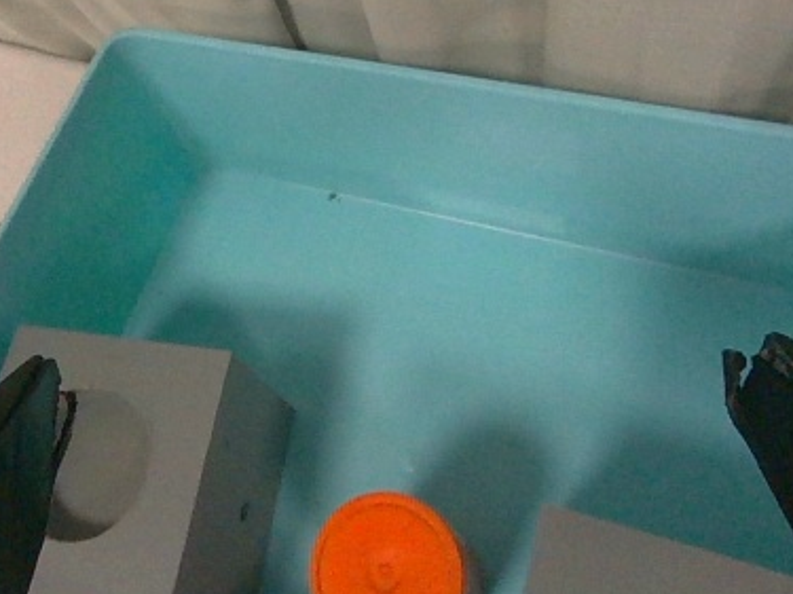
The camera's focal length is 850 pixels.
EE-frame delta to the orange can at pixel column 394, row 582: 1.9 cm right, 15.4 cm down, 7.5 cm forward
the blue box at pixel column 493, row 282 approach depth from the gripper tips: 21.5 cm
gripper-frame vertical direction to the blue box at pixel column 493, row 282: down
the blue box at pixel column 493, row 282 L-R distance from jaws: 7.5 cm right
